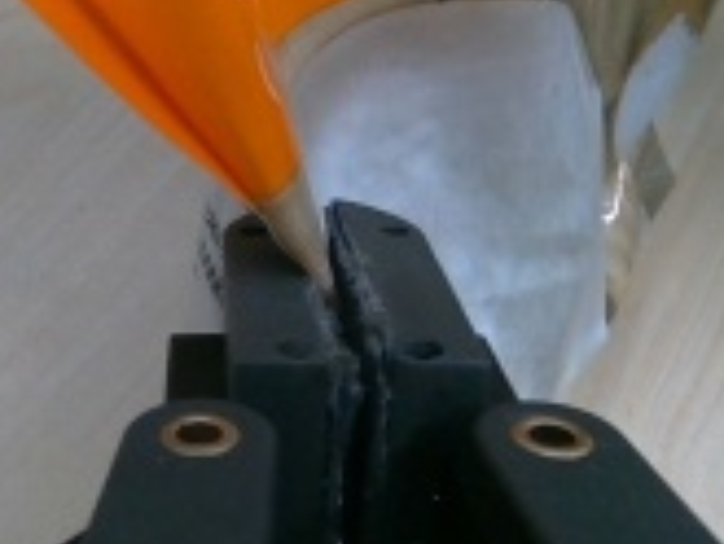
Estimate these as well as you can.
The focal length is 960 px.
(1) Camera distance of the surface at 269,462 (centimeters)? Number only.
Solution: 7.0
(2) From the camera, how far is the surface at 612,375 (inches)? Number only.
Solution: 8.0
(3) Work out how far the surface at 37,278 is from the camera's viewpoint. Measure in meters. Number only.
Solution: 0.175
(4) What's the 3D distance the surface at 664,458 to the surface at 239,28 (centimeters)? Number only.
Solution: 14.8
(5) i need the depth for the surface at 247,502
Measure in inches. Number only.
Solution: 2.6
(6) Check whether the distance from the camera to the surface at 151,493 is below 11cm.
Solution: Yes.
